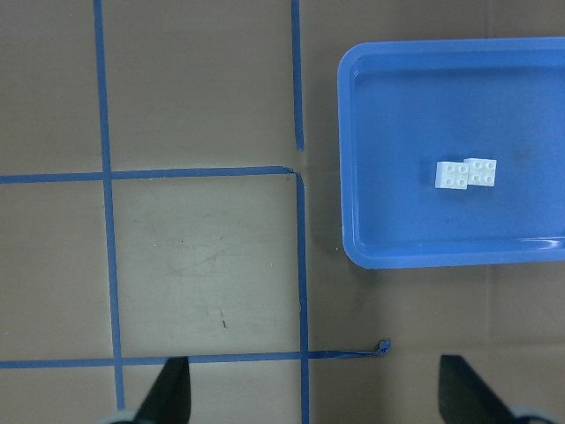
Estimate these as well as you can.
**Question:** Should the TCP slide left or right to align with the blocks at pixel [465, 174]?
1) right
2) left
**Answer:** 1) right

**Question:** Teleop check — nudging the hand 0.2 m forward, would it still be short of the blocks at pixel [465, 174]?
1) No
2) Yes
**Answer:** 2) Yes

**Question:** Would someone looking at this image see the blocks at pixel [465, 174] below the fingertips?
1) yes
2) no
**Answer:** 2) no

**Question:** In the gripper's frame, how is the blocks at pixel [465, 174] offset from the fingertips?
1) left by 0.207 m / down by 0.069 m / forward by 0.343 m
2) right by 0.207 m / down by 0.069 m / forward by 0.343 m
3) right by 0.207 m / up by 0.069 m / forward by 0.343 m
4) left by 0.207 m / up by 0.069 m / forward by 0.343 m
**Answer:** 3) right by 0.207 m / up by 0.069 m / forward by 0.343 m

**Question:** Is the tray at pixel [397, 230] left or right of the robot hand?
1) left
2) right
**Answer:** 2) right

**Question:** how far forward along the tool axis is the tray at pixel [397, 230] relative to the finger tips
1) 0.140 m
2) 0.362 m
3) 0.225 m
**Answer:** 2) 0.362 m

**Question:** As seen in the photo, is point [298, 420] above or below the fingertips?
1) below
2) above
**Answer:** 1) below

